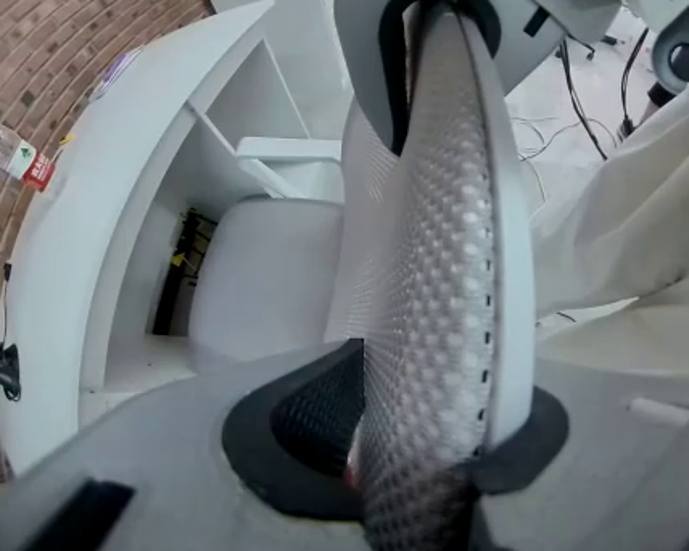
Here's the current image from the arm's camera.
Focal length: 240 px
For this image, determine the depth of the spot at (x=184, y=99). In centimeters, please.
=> The depth is 31.2 cm.
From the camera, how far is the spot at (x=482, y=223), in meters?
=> I'd estimate 0.061 m.
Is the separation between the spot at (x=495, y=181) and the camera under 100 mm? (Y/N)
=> Y.
